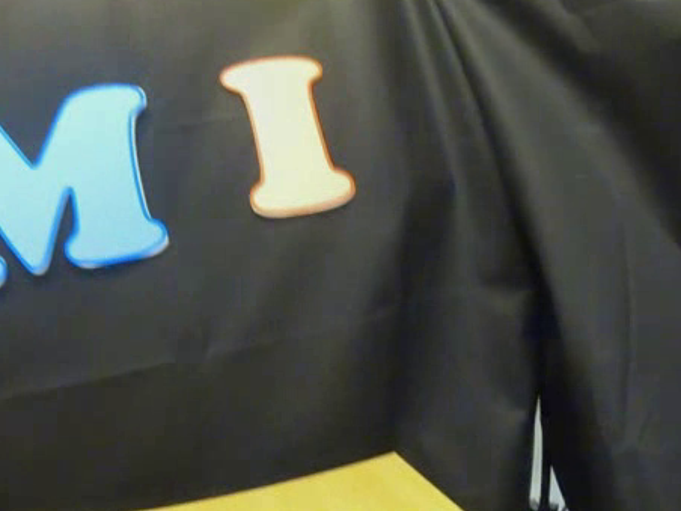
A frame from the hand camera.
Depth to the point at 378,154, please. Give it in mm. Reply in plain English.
The point at 378,154 lies at roughly 787 millimetres from the camera.
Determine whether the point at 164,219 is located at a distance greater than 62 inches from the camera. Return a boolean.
False
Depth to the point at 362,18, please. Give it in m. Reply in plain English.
Looking through the camera, the point at 362,18 is about 0.830 metres away.
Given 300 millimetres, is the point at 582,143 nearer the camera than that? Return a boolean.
False
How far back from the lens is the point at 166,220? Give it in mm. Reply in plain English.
The distance from the camera to the point at 166,220 is 660 millimetres.
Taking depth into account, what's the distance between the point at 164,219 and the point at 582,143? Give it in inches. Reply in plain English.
The actual distance between the point at 164,219 and the point at 582,143 is close to 26.5 inches.
